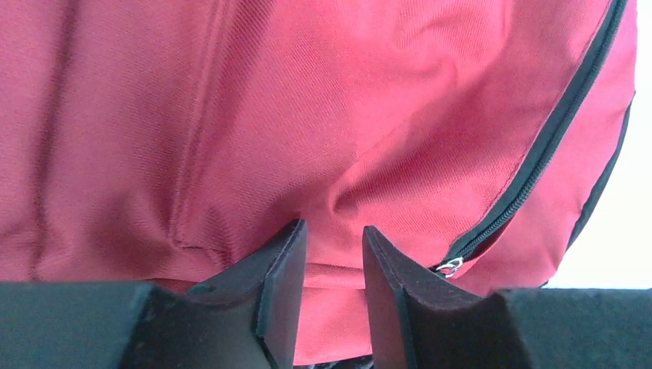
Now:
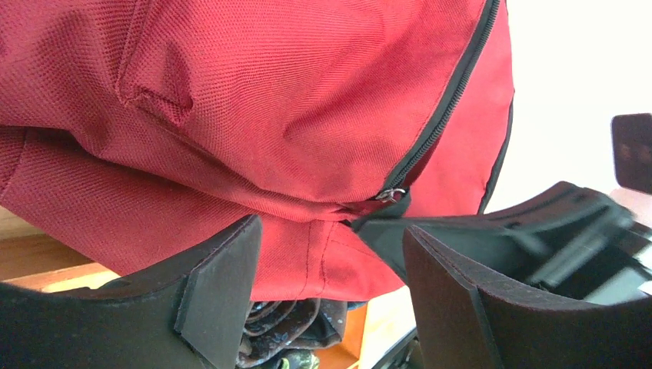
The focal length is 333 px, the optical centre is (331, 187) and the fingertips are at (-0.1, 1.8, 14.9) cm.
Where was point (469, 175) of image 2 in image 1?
[563, 201]
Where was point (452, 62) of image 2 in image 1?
[537, 122]
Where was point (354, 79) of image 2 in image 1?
[413, 146]
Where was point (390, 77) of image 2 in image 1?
[457, 143]
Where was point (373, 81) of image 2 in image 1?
[436, 148]
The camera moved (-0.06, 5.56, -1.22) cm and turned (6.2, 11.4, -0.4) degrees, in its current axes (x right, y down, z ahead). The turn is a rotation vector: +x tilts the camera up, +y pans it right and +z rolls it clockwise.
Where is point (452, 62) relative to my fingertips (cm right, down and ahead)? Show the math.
Same point in image 1: (537, 122)
Lens distortion: small
Without the rotation = (537, 122) rotated by (-6.2, -11.4, 0.4) degrees = (453, 164)
Disparity in y = 164 - 62 = 102 px
Pixels from centre = 164 - 187 = -23 px
Depth = (focal length · move down - pixels from centre · move ahead) / disparity = (333 · 5.56 - (-23) · (-1.22)) / 102 = (1851.48 - 28.06) / 102 = 1823.42 / 102 = 17.9 cm
Right of the camera = (x - centre x) · depth / focal length = (452 - 331) · 17.9 / 333 = 6.5 cm
Down from the camera = (y - centre y) · depth / focal length = (62 - 187) · 17.9 / 333 = -6.7 cm
From the fingertips = (right, down, depth) - fingertips = (6.5, -6.7, 17.9) - (-0.1, 1.8, 14.9) = (6.6, -8.5, 3.0) cm
If I closed now, would that point be between the fingertips? no
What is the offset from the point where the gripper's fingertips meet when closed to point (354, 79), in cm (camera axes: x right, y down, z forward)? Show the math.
Same point in image 1: (413, 146)
Lens distortion: small
Without the rotation = (413, 146) rotated by (-6.2, -11.4, 0.4) degrees = (345, 183)
Disparity in y = 183 - 79 = 104 px
Pixels from centre = 183 - 187 = -4 px
Depth = (focal length · move down - pixels from centre · move ahead) / disparity = (333 · 5.56 - (-4) · (-1.22)) / 104 = (1851.48 - 4.88) / 104 = 1846.6 / 104 = 17.8 cm
Right of the camera = (x - centre x) · depth / focal length = (354 - 331) · 17.8 / 333 = 1.2 cm
Down from the camera = (y - centre y) · depth / focal length = (79 - 187) · 17.8 / 333 = -5.8 cm
From the fingertips = (right, down, depth) - fingertips = (1.2, -5.8, 17.8) - (-0.1, 1.8, 14.9) = (1.3, -7.6, 2.9) cm
If I closed now, would that point be between the fingertips? no
